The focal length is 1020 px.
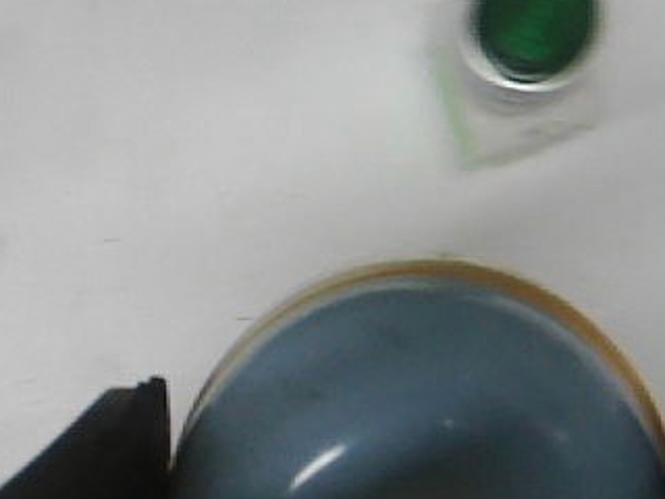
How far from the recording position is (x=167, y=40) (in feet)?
0.89

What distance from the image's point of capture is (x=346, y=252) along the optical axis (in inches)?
10.41

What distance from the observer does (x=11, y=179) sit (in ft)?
0.88

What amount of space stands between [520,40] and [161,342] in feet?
0.42

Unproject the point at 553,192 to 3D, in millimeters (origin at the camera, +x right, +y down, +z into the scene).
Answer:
(58, -15, 264)

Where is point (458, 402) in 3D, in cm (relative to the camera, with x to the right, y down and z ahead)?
(1.2, 1.5, 10.1)

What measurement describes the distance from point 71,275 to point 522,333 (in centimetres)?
18.2

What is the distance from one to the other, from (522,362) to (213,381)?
0.120 feet

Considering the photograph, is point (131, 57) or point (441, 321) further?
point (131, 57)

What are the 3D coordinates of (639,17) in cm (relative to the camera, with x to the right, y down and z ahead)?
(8.2, -6.2, 26.7)

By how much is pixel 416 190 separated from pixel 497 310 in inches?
6.21

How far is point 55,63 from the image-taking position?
0.27 meters

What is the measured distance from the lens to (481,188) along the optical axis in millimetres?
265

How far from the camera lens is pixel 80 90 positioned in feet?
0.89

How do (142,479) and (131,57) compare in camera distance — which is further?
(131,57)

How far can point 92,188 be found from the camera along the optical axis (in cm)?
26.9

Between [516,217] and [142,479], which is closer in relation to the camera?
[142,479]

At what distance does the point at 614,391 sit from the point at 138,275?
17.6 cm

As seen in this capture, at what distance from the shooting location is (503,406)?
10.1cm

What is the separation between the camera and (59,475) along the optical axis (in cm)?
9.7

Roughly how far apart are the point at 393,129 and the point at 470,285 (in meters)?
0.16
